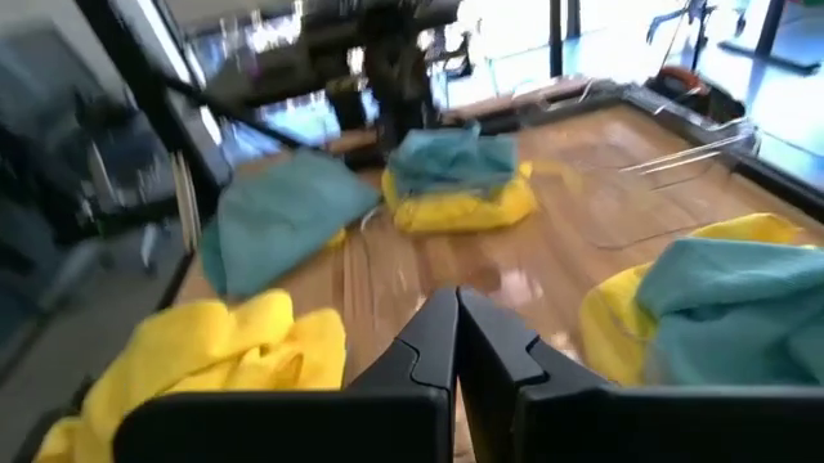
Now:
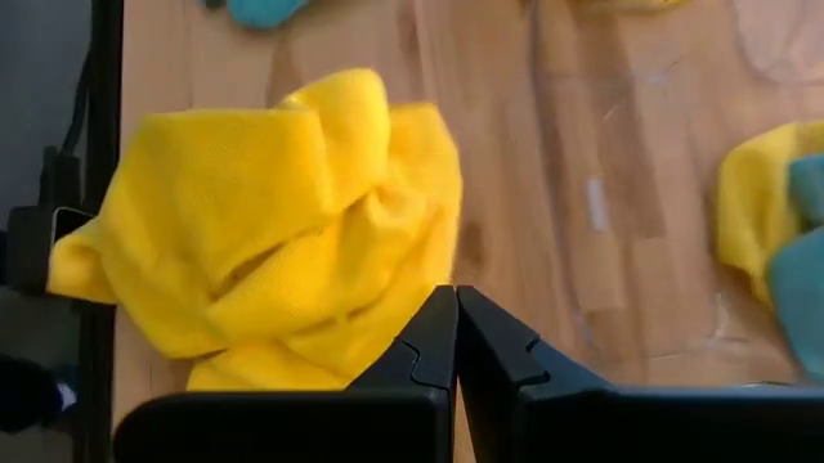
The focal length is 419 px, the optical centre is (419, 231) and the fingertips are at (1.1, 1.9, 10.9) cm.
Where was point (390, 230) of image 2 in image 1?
[257, 364]
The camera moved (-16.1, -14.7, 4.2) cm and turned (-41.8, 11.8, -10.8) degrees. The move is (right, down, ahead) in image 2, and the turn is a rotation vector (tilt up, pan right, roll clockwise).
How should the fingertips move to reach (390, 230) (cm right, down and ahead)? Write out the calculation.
Same point in image 1: (257, 364)
Lens distortion: small
Without the rotation = (257, 364) rotated by (41.8, -11.8, 10.8) degrees = (133, -12)
Disparity in x = 133 - 390 = -257 px
Pixels from centre = 133 - 419 = -286 px
Depth = (focal length * move right - pixels from centre * move ahead) / disparity = (419 * (-16.1) - (-286) * 4.2) / (-257) = (-6745.9 - (-1201.2)) / (-257) = -5544.7 / (-257) = 21.6 cm
Right of the camera = (x - centre x) * depth / focal length = (390 - 419) * 21.6 / 419 = -1.5 cm
Down from the camera = (y - centre y) * depth / focal length = (230 - 231) * 21.6 / 419 = -0.1 cm
From the fingertips = (right, down, depth) - fingertips = (-1.5, -0.1, 21.6) - (1.1, 1.9, 10.9) = (-2.6, -2.0, 10.7) cm
If I closed now, would that point be between the fingertips? no
